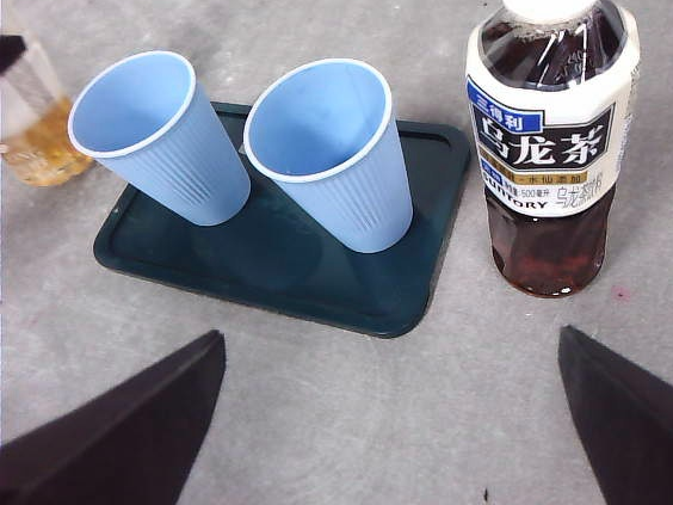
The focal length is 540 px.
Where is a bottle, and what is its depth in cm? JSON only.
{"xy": [553, 62], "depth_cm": 17.6}
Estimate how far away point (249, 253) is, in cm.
37.9
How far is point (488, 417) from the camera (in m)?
0.295
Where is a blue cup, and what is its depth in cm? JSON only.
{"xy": [144, 119], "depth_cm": 36.9}
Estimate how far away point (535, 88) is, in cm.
17.9
